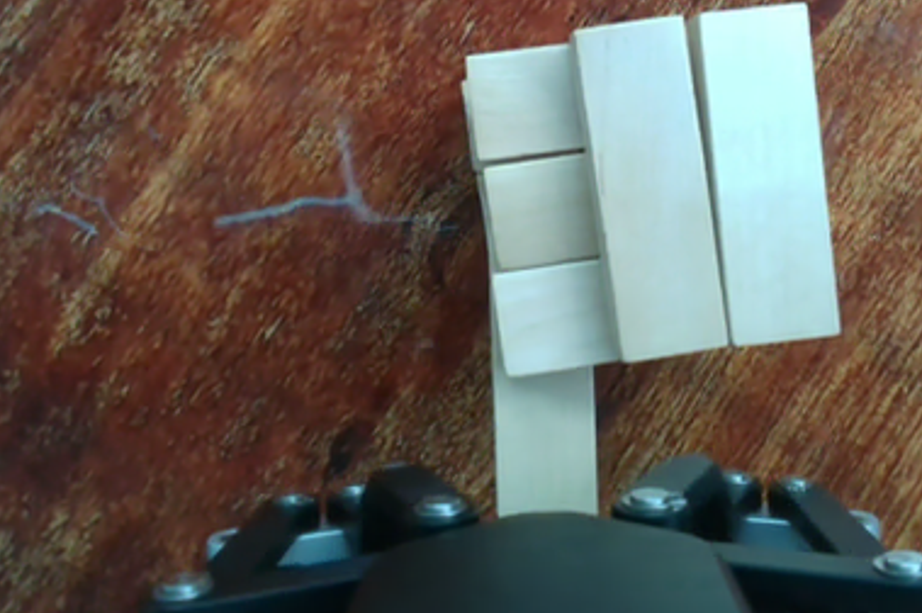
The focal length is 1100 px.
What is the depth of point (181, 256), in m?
0.34
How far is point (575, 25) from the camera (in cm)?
34.9
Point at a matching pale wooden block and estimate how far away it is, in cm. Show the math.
Position in the image: (755, 74)
Opposite edges: (747, 11), (783, 342)
Size in pixels = √((783 − 747)² + (342 − 11)²) = 333 px
Actual size ≈ 7.5 cm
Depth = focal length × actual size / size in pixels = 1100 × 7.5 / 333 = 24.8 cm
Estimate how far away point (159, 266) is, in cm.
33.7
